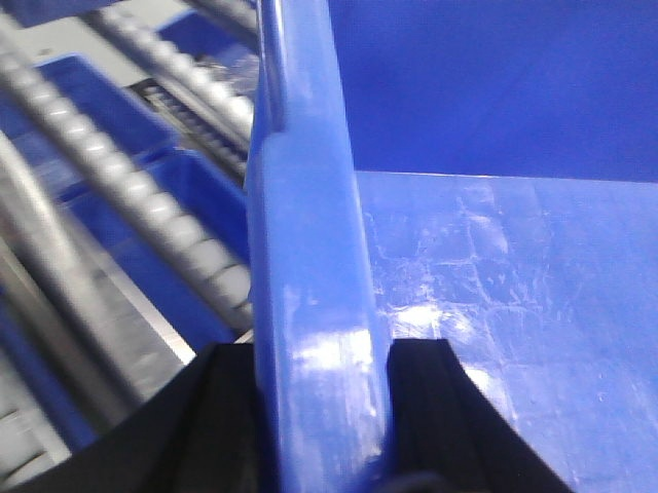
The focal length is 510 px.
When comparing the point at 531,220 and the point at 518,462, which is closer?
the point at 518,462

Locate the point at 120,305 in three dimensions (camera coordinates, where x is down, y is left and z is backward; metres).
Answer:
(0.056, 0.136, -0.357)

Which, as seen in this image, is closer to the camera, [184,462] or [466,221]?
[184,462]

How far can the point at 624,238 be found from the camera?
338 mm

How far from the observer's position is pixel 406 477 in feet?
0.247

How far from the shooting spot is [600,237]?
337 mm

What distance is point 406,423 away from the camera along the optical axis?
0.083m

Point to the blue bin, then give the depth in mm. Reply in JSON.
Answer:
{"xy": [494, 299], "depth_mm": 302}

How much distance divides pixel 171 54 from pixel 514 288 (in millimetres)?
531

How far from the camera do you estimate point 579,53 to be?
0.875 ft

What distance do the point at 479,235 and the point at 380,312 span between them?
0.296 feet

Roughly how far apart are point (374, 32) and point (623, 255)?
0.721 ft

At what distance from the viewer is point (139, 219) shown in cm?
44.5

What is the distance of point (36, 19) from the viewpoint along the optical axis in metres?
0.516

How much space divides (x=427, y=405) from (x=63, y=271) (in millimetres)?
346

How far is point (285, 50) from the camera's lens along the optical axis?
0.136m

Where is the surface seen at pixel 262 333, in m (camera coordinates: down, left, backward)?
(0.020, 0.010, -0.096)

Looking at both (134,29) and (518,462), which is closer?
(518,462)
